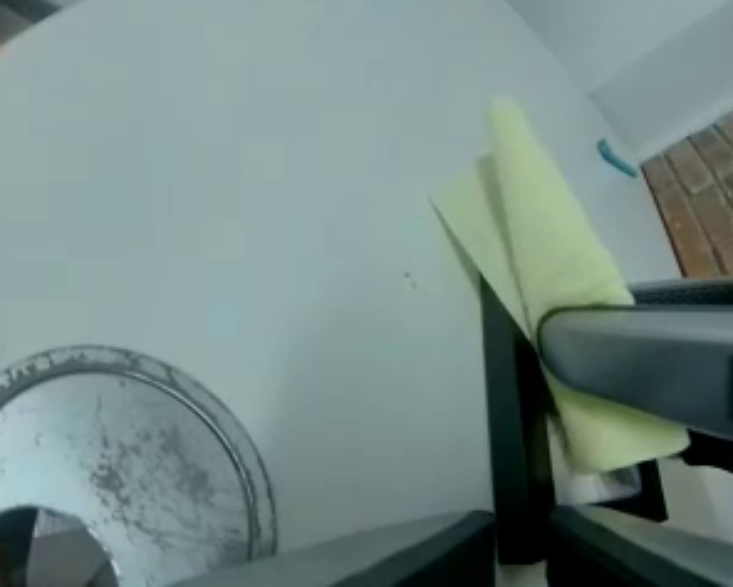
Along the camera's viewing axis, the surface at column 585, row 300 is 10.4 cm out.
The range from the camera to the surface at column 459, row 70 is 23.0 cm.
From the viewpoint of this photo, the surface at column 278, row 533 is 7.2 cm away.
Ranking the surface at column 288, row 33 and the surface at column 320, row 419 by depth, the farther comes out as the surface at column 288, row 33.
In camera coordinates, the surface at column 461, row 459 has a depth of 10.1 cm.
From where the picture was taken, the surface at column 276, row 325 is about 9.5 cm away.
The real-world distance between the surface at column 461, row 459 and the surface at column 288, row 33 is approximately 17.4 cm.
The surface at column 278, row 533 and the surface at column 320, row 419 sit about 2.7 cm from each other.
